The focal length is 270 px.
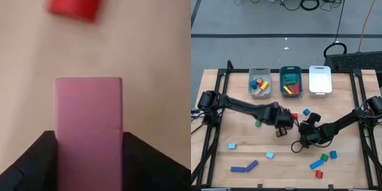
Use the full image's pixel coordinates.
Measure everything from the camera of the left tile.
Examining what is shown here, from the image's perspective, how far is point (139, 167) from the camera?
81mm

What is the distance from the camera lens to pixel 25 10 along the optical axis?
19.4cm

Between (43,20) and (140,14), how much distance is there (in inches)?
2.68

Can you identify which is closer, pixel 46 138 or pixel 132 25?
pixel 46 138

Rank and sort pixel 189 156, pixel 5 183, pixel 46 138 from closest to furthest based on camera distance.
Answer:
1. pixel 5 183
2. pixel 46 138
3. pixel 189 156

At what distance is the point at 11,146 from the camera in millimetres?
195

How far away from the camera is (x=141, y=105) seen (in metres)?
0.185

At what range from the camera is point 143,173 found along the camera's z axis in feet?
0.255

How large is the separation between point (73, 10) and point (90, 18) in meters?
0.014

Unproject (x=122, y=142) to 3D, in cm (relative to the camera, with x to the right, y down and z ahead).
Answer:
(0.9, 1.7, 9.6)

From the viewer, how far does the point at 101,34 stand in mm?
188

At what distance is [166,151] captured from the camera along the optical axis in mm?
184

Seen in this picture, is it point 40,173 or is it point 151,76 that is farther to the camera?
point 151,76

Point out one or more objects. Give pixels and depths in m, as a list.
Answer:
- long pink block (89, 149): 0.091 m

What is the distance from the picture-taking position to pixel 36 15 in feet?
0.632

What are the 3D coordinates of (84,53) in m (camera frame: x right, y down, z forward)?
(-0.008, -0.029, 0.189)

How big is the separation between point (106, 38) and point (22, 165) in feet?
0.431

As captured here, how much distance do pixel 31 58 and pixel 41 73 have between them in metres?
0.014
